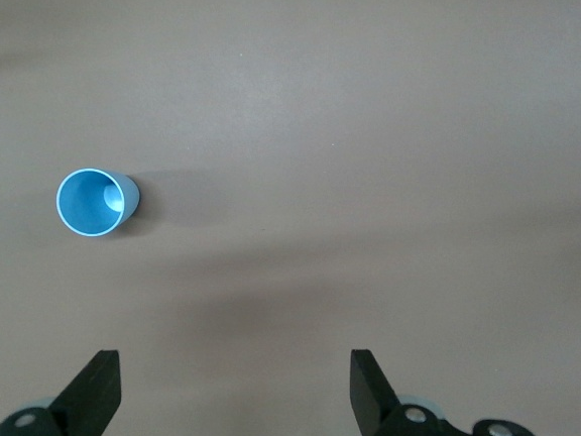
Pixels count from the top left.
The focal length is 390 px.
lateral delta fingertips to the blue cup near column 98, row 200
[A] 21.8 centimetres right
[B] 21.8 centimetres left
[B]
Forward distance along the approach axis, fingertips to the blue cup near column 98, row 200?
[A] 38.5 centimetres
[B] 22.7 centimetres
[A]
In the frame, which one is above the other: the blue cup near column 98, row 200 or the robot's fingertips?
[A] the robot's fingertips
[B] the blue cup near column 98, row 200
[B]
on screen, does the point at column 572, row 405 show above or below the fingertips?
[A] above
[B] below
[B]
